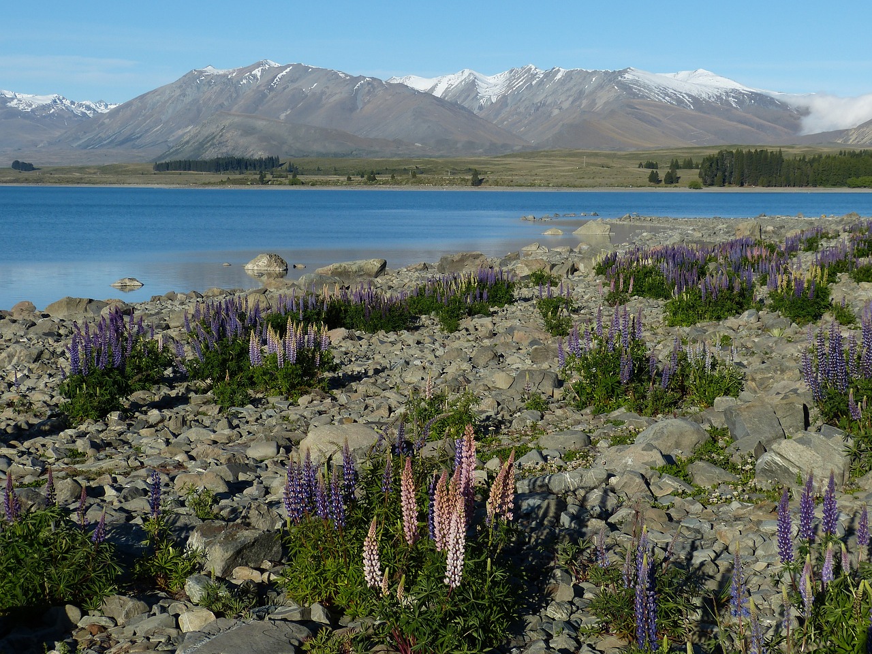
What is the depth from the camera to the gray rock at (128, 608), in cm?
553.1
